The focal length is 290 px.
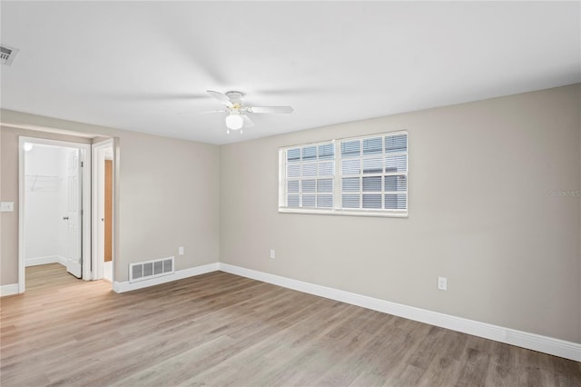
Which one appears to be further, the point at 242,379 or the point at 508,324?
the point at 508,324

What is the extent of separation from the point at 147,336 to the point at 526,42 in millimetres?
3848

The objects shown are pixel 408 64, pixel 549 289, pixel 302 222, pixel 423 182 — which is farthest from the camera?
pixel 302 222

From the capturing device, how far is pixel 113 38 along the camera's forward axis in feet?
6.00

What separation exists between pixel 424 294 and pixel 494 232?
3.21 feet

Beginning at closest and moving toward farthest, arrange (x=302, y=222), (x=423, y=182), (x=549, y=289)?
(x=549, y=289)
(x=423, y=182)
(x=302, y=222)

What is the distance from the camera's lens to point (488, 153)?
288 centimetres

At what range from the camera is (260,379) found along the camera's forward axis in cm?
220

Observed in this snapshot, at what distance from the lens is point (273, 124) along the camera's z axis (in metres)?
3.94

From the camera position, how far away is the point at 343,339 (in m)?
2.84

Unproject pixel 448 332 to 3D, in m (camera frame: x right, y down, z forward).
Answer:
(1.62, 1.41, 2.98)

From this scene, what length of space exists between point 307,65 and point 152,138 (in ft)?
10.7

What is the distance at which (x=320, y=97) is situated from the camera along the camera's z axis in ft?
9.50

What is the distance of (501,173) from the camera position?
2816mm

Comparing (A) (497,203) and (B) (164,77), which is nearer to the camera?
(B) (164,77)

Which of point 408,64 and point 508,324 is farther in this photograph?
point 508,324

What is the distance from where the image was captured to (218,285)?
4.49 metres

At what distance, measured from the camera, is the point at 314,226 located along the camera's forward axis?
418 cm

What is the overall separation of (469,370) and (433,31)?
2.52 metres

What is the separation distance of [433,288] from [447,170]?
1.28 m

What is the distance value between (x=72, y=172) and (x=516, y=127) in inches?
255

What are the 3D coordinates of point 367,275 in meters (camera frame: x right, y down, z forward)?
(0.96, 1.03, 3.65)

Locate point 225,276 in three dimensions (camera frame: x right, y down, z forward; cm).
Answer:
(-111, 143, 502)
